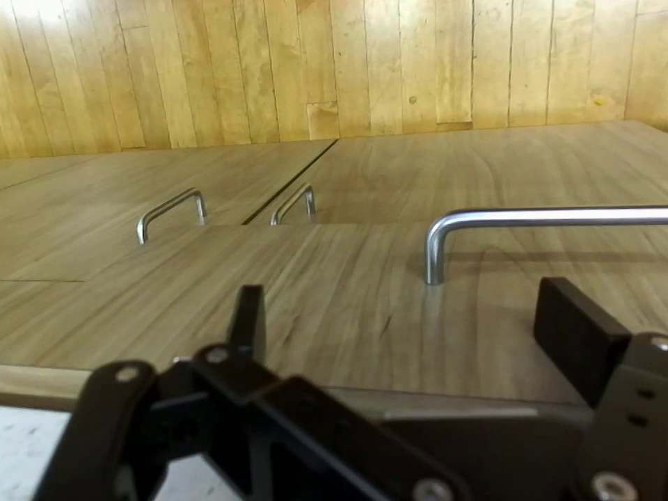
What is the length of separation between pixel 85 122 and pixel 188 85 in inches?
9.98

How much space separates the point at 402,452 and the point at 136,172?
2.429 ft

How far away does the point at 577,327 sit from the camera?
0.461 ft

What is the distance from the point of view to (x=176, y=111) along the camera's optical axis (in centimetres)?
97.7

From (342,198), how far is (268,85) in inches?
19.70

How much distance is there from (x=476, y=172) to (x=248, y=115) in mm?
529

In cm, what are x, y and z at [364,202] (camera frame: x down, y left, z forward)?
(-4.7, -2.9, 49.2)

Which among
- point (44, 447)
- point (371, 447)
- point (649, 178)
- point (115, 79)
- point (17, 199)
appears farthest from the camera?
point (115, 79)

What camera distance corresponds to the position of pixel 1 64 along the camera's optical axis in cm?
101.5

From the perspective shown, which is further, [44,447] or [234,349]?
[44,447]

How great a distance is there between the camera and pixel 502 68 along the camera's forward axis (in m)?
0.834

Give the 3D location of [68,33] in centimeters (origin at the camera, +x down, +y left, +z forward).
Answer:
(-42.5, 52.0, 96.3)

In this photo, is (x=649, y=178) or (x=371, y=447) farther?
(x=649, y=178)

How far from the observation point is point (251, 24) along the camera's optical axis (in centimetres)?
88.8

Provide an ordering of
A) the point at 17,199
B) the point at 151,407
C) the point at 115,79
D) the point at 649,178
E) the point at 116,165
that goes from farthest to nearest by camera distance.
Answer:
the point at 115,79 → the point at 116,165 → the point at 17,199 → the point at 649,178 → the point at 151,407

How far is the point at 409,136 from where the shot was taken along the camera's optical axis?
807 millimetres

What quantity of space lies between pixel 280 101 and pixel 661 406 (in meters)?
0.903

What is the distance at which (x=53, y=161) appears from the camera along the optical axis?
2.936 ft

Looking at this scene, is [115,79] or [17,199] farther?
[115,79]

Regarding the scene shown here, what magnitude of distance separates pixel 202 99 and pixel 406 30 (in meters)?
0.395

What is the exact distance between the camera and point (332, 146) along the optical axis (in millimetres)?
796

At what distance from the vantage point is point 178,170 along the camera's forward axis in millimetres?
716

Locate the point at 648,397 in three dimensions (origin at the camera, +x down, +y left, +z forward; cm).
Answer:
(2.6, -5.5, 9.3)
